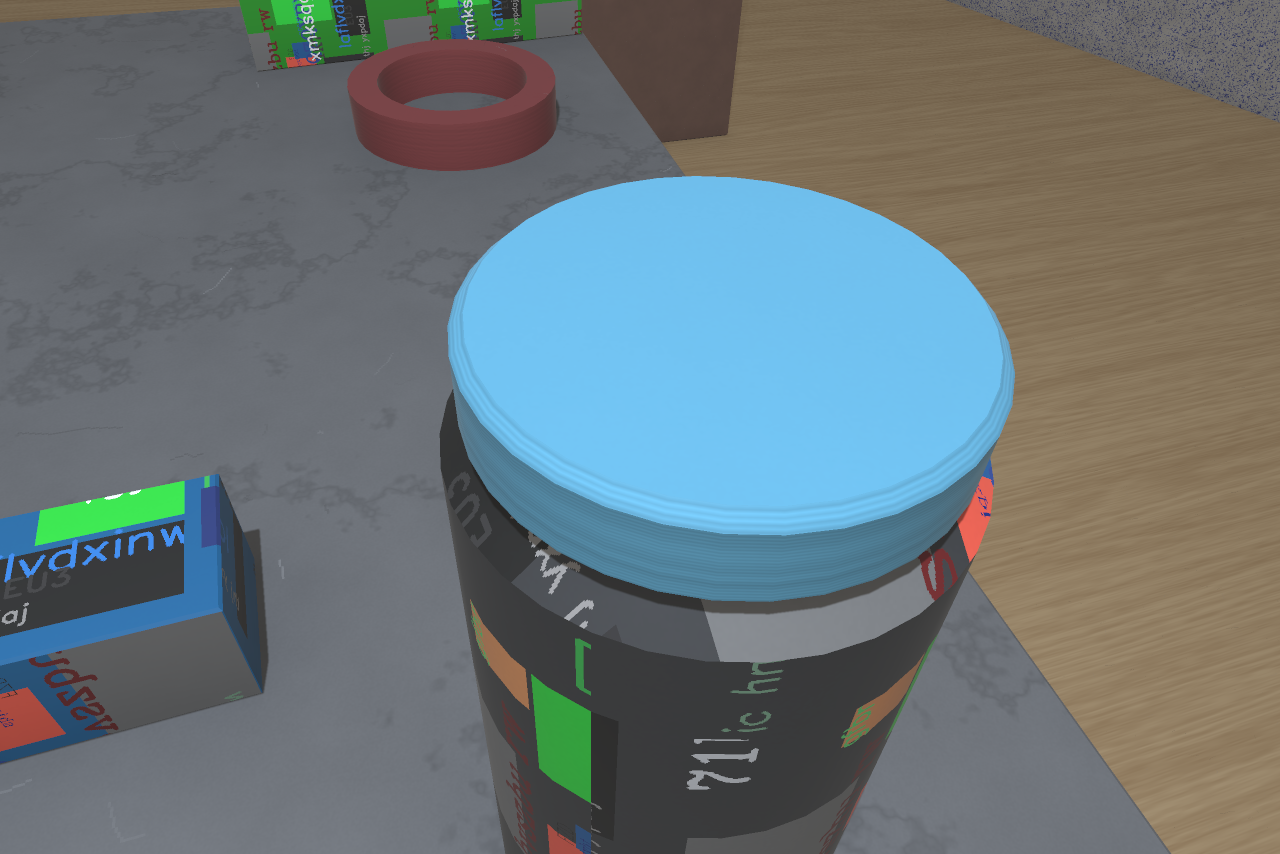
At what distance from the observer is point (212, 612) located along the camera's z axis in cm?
21.0

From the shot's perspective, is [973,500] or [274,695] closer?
[973,500]

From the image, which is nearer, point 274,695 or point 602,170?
point 274,695

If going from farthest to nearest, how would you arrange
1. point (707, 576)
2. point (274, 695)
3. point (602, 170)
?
point (602, 170) > point (274, 695) > point (707, 576)

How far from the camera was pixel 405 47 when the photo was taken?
0.489m

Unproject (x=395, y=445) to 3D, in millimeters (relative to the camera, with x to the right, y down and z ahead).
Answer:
(-83, 6, 305)

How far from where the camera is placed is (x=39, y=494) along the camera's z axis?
284mm

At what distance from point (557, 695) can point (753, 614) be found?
3.1cm

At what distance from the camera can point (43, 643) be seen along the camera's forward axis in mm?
202

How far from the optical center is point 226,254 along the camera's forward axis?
38.3 centimetres

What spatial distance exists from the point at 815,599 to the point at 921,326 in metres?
0.036

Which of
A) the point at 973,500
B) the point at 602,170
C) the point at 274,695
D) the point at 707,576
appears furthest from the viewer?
the point at 602,170

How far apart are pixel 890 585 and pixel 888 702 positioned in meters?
0.027

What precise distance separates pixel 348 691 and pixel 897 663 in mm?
174

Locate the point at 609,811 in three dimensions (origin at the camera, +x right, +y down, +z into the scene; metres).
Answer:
(-0.004, 0.055, 0.130)

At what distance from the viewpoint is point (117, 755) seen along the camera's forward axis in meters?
0.224

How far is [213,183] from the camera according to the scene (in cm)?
42.5

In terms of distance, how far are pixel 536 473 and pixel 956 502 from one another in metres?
0.046

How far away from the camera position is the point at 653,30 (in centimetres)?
208.1

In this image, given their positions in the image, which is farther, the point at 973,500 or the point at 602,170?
the point at 602,170

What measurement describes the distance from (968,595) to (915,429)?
0.193 meters

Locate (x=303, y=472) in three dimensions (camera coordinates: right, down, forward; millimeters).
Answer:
(-110, 15, 295)

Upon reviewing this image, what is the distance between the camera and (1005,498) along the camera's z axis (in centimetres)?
144.5
